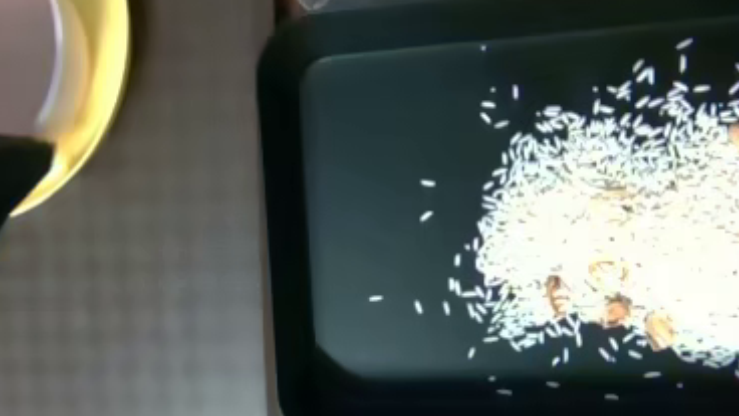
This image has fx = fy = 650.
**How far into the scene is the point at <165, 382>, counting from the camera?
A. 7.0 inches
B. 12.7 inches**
B. 12.7 inches

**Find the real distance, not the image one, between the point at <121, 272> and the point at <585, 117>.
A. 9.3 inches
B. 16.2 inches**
A. 9.3 inches

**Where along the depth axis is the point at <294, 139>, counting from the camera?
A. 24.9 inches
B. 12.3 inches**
B. 12.3 inches

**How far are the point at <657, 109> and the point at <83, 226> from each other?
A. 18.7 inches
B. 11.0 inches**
B. 11.0 inches

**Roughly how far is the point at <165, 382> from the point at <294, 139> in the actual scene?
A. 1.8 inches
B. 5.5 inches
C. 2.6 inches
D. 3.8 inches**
B. 5.5 inches

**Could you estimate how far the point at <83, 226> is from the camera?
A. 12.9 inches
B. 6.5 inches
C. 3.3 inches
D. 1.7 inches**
A. 12.9 inches

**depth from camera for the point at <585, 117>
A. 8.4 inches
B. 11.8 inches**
B. 11.8 inches

